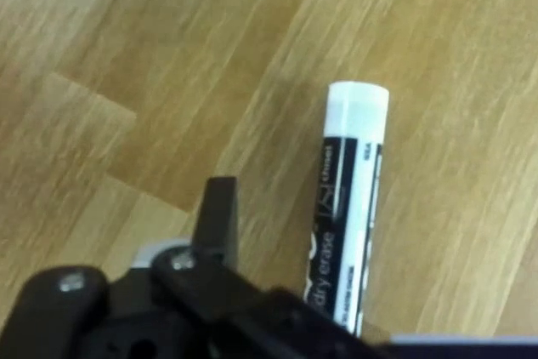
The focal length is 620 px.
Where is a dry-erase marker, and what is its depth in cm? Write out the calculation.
Location: (350, 202)
Edges: (317, 204), (376, 210)
Apparent size = sqrt((376 - 317)^2 + (210 - 204)^2) = 59 px
Actual size: about 1.7 cm
Distance from the camera = focal length * actual size / apparent size = 620 * 1.7 / 59 = 17.9 cm
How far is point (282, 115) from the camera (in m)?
0.193
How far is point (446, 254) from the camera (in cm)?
20.5
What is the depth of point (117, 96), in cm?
17.9
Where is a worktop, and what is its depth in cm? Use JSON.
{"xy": [472, 70], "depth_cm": 21.6}
